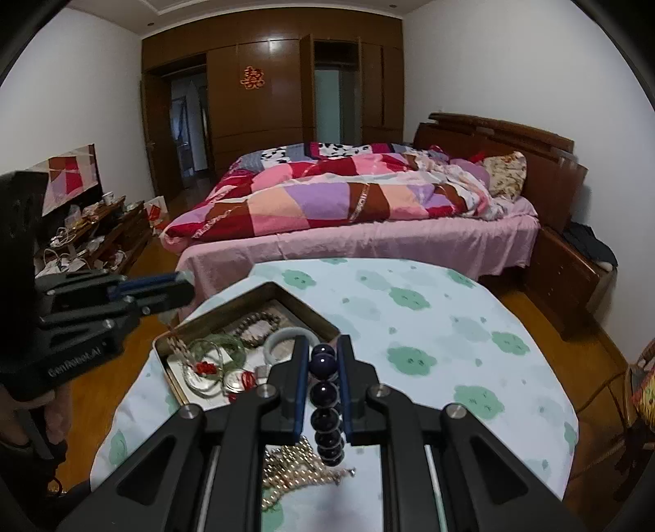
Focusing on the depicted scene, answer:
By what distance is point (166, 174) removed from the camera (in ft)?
9.54

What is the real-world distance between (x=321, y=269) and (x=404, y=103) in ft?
11.63

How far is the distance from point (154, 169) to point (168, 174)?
1.406 ft

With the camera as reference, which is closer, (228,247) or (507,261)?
(228,247)

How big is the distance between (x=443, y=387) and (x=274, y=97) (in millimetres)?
3358

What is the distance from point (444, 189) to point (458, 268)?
16.20 inches

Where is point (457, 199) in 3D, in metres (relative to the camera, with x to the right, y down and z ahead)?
(0.691, -0.398, 1.076)

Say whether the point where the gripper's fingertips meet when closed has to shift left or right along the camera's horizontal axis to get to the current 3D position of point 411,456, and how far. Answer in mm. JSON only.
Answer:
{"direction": "right", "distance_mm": 22}

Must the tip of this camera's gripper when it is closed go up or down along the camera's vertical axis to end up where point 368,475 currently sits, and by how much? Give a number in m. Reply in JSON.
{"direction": "down", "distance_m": 0.152}

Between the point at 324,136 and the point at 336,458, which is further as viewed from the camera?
the point at 324,136

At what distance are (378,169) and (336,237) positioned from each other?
1.832ft

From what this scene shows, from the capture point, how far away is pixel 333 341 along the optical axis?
306mm

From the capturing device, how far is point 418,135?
2.33 metres

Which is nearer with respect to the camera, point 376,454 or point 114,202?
point 376,454

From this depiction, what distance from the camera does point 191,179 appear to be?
12.516 ft

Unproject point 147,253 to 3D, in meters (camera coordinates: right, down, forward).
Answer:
(-1.489, -0.228, 1.803)

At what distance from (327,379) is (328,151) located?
2140 mm

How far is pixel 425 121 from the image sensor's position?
2443mm

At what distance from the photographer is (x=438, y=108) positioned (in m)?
2.12

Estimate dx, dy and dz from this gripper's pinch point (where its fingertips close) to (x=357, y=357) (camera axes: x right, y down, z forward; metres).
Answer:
(0.047, 0.063, 0.179)

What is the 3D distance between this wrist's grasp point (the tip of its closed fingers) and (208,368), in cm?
20.3

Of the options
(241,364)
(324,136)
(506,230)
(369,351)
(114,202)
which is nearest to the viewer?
(241,364)

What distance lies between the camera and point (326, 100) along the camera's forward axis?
10.477ft

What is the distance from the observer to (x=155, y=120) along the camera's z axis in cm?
234.9

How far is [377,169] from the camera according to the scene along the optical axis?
1.20m

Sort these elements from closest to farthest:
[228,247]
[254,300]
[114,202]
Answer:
[254,300] < [228,247] < [114,202]

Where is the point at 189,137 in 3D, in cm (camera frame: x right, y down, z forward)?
(-242.7, -264.0, 367.1)
